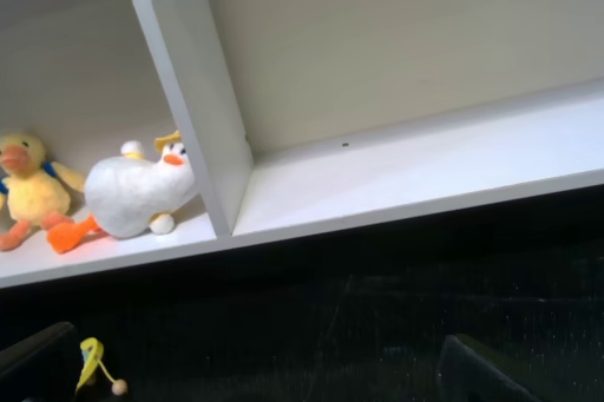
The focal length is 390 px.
Q1. does the gripper need to shift left to line up with the white plush duck at x=137, y=190
A1. Yes.

Q2. sideways offset the yellow plush duck at x=37, y=196 vs gripper
Use centimeters.
A2. 26.2cm left.

Q3. After a 60cm push forward along its pointing axis, is the end effector still shy of the yellow plush duck at x=37, y=196?
A3. No.

